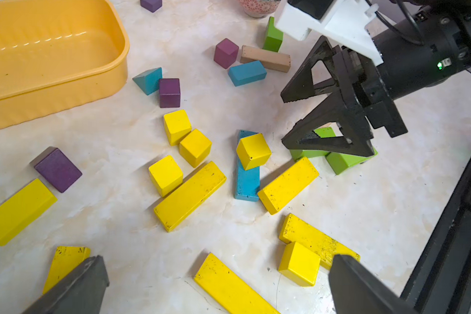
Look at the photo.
The lateral correction needed for the yellow block @ (246, 305) is to the right.
The gripper, to aim squarely at the yellow block @ (246, 305), must move in the image down.
Looking through the camera, the yellow bar @ (182, 201) is about 286 mm away.
The distance from the fingertips to the yellow cube @ (300, 264) is 200 mm.
The sideways correction needed to align the end effector with the yellow bar @ (182, 201) is 39 mm left.
